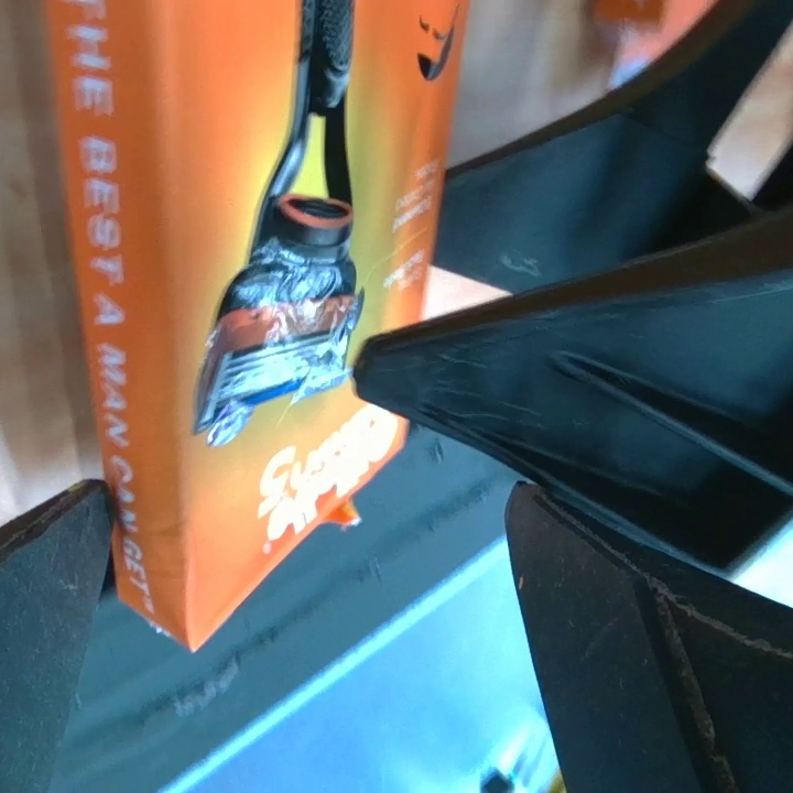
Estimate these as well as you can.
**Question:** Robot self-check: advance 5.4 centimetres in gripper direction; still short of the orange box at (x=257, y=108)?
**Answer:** no

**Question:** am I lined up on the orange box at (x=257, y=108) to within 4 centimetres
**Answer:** no

